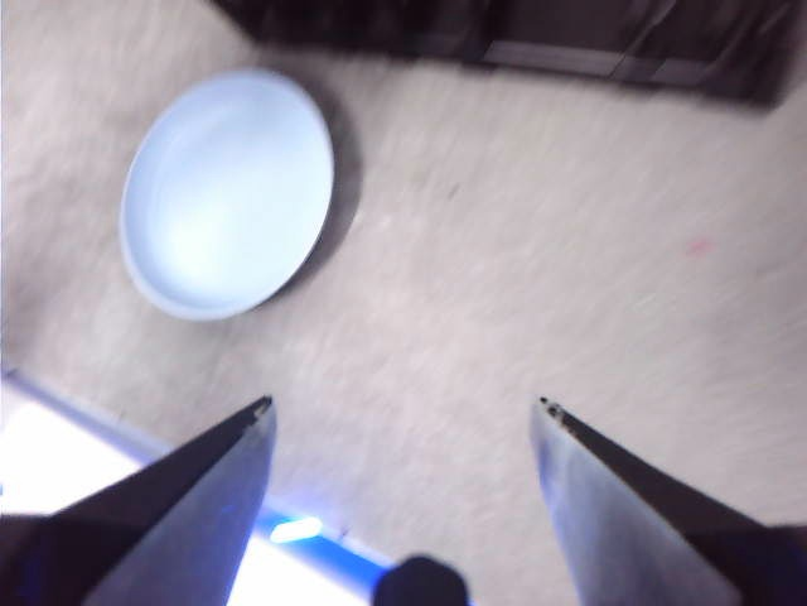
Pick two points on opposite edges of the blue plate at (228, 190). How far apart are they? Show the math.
True size ≈ 20.3 cm
Edges: (168, 314), (286, 78)
Size in the image = √((286 - 168)² + (314 - 78)²) = 264 px
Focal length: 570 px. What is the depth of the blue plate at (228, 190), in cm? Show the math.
Distance = focal length × true size / size in the image = 570 × 20.3 / 264 = 43.8 cm
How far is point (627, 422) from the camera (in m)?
0.334
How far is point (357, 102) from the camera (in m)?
0.443
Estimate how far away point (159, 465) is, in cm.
9.3
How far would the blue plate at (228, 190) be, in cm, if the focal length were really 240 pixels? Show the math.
Distance = focal length × true size / size in the image = 240 × 20.3 / 264 = 18.5 cm
